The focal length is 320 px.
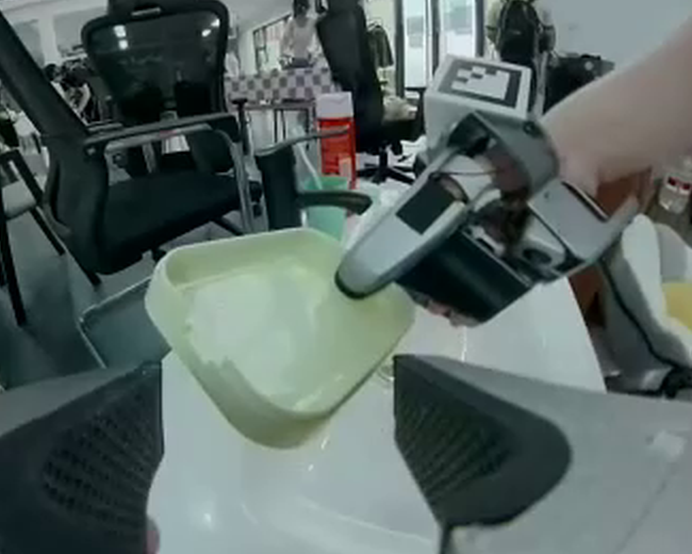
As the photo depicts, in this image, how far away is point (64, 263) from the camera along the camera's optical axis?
3.822 feet

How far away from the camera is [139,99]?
0.834 meters

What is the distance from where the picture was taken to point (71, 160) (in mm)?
429

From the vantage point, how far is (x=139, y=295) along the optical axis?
3.388 ft

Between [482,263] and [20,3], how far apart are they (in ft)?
21.092

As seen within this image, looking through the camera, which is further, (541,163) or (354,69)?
(354,69)

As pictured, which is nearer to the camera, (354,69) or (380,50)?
(354,69)

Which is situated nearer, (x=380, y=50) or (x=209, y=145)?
(x=209, y=145)

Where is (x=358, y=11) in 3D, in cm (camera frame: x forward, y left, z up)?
(105.7, -10.6, 107.6)

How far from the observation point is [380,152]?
5.532ft

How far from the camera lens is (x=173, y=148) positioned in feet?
3.206

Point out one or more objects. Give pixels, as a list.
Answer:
- dish [273, 329]

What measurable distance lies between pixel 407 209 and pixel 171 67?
1.087 m

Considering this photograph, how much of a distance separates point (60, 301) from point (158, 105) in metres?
0.862

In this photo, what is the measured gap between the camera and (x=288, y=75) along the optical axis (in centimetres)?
207.0

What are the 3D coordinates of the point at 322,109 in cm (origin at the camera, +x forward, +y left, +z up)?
(44.3, 2.8, 25.1)

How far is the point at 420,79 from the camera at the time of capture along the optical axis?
4.277 m

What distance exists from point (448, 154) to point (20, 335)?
1347 millimetres
